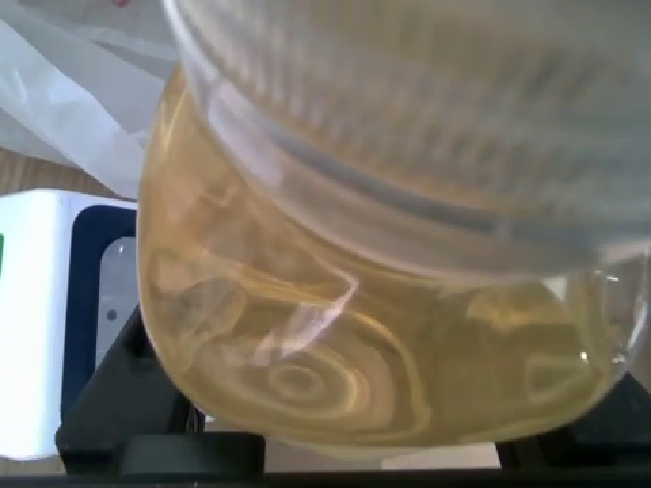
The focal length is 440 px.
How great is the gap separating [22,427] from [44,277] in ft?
0.179

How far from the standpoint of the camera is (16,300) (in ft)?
0.505

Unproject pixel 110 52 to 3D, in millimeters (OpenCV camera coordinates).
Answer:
(-124, -111, 244)

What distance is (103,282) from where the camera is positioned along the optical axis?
6.95 inches

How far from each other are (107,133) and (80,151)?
0.014 m

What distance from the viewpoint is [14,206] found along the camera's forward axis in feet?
0.524

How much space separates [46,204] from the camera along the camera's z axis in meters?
0.161

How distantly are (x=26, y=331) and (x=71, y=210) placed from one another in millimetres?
48

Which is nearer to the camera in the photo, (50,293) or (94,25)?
(50,293)

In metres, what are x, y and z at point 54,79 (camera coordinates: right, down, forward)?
(-0.100, -0.061, 0.154)

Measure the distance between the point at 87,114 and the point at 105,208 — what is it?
38 millimetres

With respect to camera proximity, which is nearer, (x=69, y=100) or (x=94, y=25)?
(x=69, y=100)

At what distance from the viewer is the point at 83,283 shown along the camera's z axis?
0.169 meters

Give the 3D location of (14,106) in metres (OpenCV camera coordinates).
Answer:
(-0.107, -0.047, 0.142)

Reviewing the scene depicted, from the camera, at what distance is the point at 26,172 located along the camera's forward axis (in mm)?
200

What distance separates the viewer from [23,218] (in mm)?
158

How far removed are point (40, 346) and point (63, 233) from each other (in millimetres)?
43

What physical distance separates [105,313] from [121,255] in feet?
0.084

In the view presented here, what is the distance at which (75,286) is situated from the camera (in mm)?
166

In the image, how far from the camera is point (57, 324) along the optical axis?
159 millimetres
